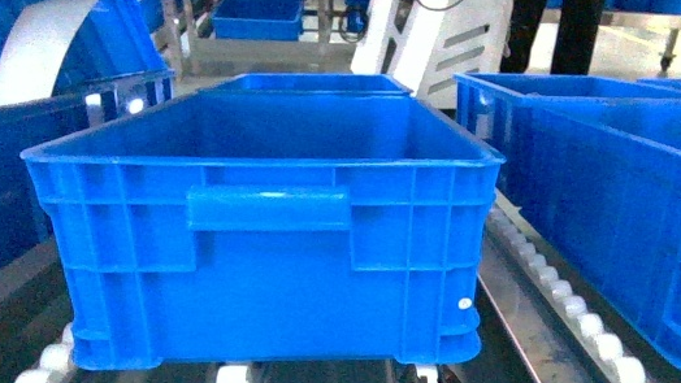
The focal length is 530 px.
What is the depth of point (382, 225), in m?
0.356
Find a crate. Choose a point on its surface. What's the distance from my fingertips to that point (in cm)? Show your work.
Where the fingertips would meet: pixel (432, 367), depth ≈ 10.0 cm
Crate: pixel (272, 275), depth ≈ 36.7 cm
Ahead = object depth − fingertip depth = 36.7 − 10.0 = 26.7 cm
Right of the fingertips ≈ -8.9 cm
Down from the fingertips ≈ -0.4 cm
Total distance = √(ahead² + right² + down²) = √(26.7² + (-8.9)² + (-0.4)²) = 28.1 cm
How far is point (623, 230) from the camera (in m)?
0.491
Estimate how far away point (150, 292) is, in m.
0.366
